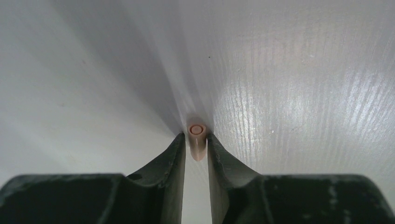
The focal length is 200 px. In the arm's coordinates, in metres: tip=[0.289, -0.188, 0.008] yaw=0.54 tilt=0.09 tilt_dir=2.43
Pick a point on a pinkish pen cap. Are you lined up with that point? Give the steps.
Pinkish pen cap: at (197, 146)
Where the gripper would land: (196, 136)
Offset right in the picture ≈ 0.001 m
Offset up in the picture ≈ -0.004 m
Picture right, in the arm's axes = (cos(yaw), sin(yaw)) = (cos(0.54), sin(0.54)) = (0.858, 0.514)
Picture up, in the arm's axes = (-sin(yaw), cos(yaw)) = (-0.514, 0.858)
Move = offset right * picture right + offset up * picture up = 0.001 * (0.858, 0.514) + (-0.004) * (-0.514, 0.858) = (0.003, -0.003) m
New position = tip + move = (0.289, -0.188) + (0.003, -0.003) = (0.292, -0.191) m
Distance to move = sqrt(0.003^2 + (-0.003)^2) = 0.004 m
Lined up (within 0.02 m)? 0.004 < 0.02, so yes
